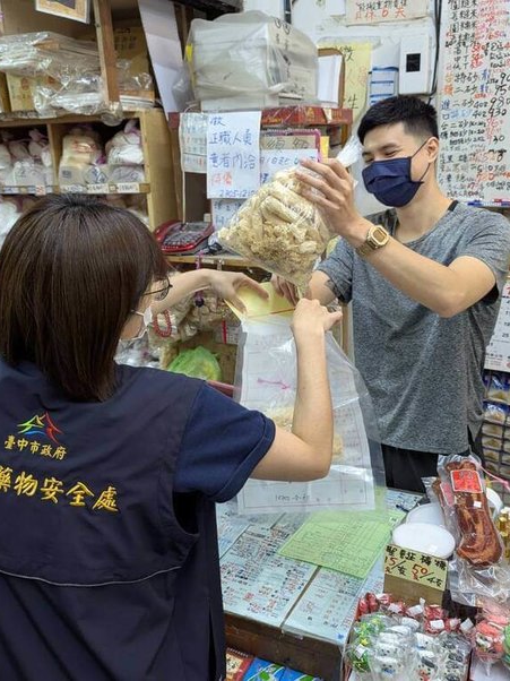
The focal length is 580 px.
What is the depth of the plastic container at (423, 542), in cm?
109.7
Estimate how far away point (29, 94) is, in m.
2.439
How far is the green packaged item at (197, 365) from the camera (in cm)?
256.4
